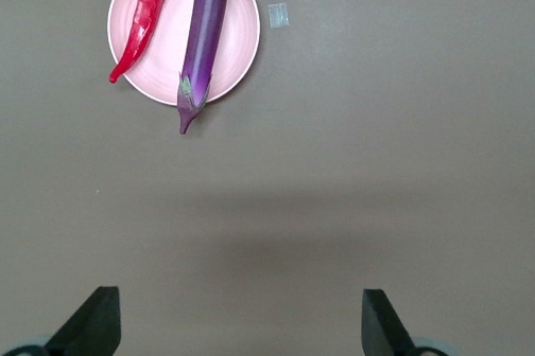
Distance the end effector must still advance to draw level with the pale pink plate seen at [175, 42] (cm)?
39.9 cm

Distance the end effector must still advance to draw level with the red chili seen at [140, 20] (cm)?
37.9 cm

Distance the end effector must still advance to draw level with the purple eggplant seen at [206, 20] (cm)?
34.4 cm

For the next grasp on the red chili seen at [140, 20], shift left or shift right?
Left

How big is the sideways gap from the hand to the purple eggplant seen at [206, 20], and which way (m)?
Left 0.065 m

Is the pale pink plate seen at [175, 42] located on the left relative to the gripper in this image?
Yes

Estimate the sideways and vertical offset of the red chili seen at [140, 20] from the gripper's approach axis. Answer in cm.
Left 15.4 cm; up 18.5 cm

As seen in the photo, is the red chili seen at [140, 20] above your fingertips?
Yes

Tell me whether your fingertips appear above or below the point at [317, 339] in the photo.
Above

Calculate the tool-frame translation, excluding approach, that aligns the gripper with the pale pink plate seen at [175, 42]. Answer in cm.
Left 11.5 cm; up 15.9 cm

